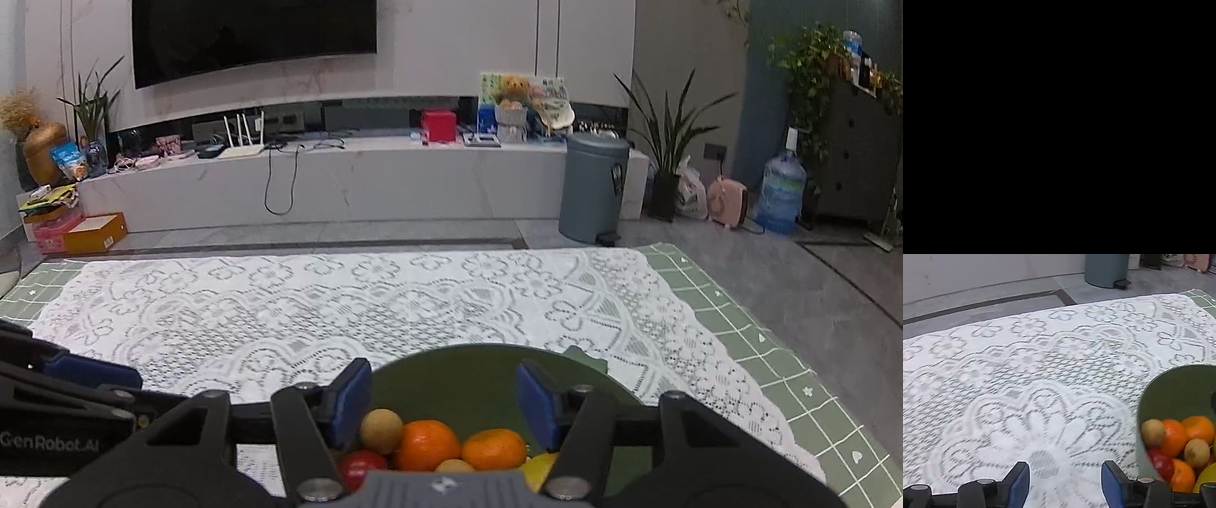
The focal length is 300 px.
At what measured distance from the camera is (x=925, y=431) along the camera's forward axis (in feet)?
1.11

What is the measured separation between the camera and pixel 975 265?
1545mm

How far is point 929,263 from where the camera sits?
4.687ft

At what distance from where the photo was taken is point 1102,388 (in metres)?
0.40

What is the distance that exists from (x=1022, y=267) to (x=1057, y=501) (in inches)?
62.54

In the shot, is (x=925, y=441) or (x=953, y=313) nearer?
(x=925, y=441)

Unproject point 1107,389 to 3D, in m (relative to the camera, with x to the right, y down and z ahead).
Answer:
(0.064, 0.011, 0.402)

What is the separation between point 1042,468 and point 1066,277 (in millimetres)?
1628

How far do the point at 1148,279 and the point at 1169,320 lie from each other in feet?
4.69

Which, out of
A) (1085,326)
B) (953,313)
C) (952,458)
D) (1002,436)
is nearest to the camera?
(952,458)

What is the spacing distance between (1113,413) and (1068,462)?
93 millimetres

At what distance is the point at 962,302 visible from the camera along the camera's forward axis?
4.965 feet

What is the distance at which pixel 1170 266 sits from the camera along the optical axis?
2050mm

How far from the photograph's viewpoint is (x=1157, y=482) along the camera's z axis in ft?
0.32

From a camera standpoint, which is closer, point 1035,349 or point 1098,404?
point 1098,404

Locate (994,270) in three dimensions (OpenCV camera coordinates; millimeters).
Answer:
(-368, -623, 1601)

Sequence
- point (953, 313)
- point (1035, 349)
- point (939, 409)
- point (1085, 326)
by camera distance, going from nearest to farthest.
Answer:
point (939, 409) < point (1035, 349) < point (1085, 326) < point (953, 313)

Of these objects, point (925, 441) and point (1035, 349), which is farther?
point (1035, 349)

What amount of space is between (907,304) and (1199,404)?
5.344ft

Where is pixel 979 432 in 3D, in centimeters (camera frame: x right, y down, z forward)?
(-9.3, 5.9, 34.2)

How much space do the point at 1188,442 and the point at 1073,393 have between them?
0.16 meters

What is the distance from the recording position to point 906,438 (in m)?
0.33

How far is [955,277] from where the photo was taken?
1.54 m
